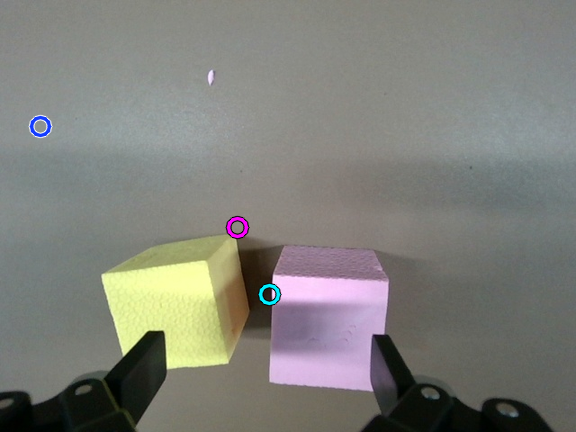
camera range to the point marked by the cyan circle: 25 cm
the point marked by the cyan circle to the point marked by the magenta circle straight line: 5 cm
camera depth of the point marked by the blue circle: 24 cm
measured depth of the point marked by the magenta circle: 24 cm
